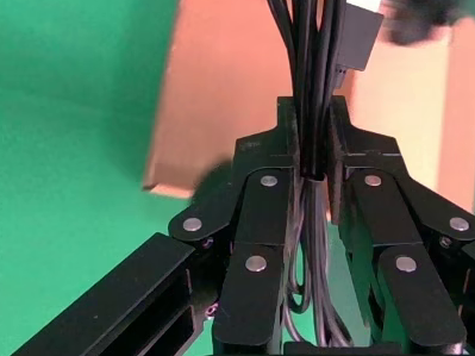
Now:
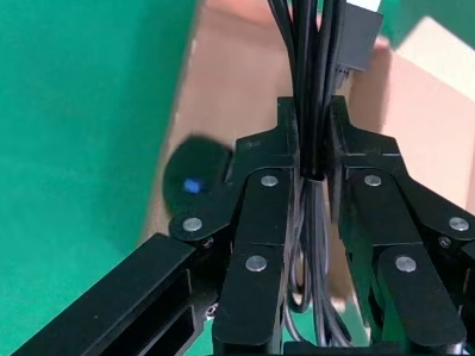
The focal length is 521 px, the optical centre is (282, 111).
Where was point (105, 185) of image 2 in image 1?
[109, 118]
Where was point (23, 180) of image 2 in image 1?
[35, 113]
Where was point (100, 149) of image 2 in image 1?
[104, 86]
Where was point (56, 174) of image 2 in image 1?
[65, 108]
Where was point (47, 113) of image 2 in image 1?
[54, 53]
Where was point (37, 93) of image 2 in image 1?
[45, 35]
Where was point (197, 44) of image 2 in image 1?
out of view
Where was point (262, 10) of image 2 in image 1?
out of view
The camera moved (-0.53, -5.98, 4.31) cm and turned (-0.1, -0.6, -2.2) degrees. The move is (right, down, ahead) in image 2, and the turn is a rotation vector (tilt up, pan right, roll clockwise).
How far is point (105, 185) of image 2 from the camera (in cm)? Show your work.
Match in image 1: (109, 118)
Lens distortion: small
Without the rotation = (109, 118) rotated by (0.1, 0.6, 2.2) degrees = (115, 111)
Parallax in y = 111 - 185 = -74 px
Pixels from centre = 111 - 111 = 0 px
Depth = (focal length × move down - pixels from centre × move ahead) / parallax = (521 × (-5.98) - 0 × 4.31) / (-74) = (-3115.58 - 0) / (-74) = -3115.58 / (-74) = 42.1 cm
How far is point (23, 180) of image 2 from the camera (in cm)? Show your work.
Match in image 1: (35, 113)
Lens distortion: small
Without the rotation = (35, 113) rotated by (0.1, 0.6, 2.2) degrees = (42, 103)
Parallax in y = 103 - 180 = -77 px
Pixels from centre = 103 - 111 = -8 px
Depth = (focal length × move down - pixels from centre × move ahead) / parallax = (521 × (-5.98) - (-8) × 4.31) / (-77) = (-3115.58 - (-34.48)) / (-77) = -3081.1 / (-77) = 40.0 cm
